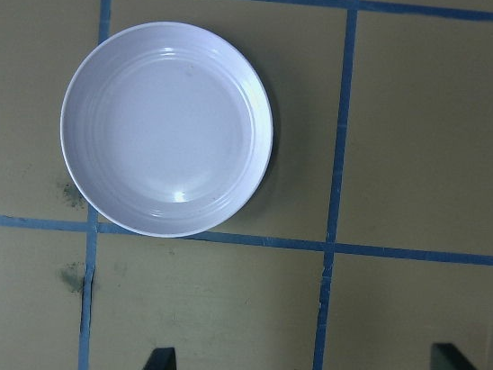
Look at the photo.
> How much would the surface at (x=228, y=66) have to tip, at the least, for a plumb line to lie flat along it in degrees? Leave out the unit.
54
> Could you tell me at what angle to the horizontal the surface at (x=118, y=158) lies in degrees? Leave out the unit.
7
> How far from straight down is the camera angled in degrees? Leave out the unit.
4
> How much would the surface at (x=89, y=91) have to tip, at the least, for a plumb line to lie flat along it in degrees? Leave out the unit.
56
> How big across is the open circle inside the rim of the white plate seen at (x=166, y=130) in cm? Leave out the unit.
18.7
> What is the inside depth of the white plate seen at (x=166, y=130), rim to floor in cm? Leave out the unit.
2.1
